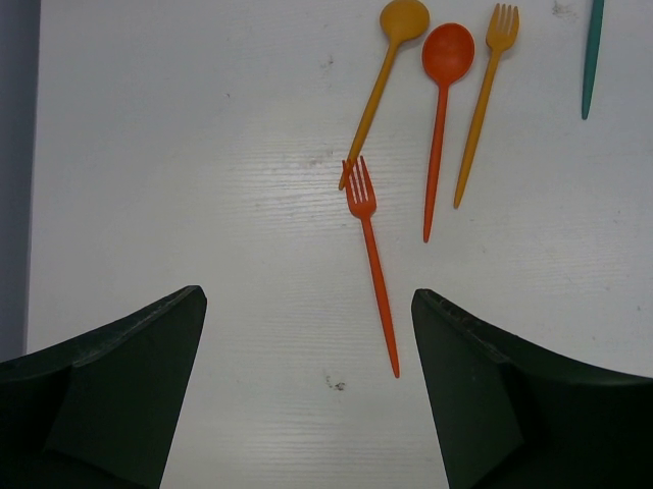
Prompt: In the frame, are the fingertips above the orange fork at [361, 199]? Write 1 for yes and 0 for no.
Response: 0

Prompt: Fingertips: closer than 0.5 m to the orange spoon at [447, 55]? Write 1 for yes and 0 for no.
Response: 1

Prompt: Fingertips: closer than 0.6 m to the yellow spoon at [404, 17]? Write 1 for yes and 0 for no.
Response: 1

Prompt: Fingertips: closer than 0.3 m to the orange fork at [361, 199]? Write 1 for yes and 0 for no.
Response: 1

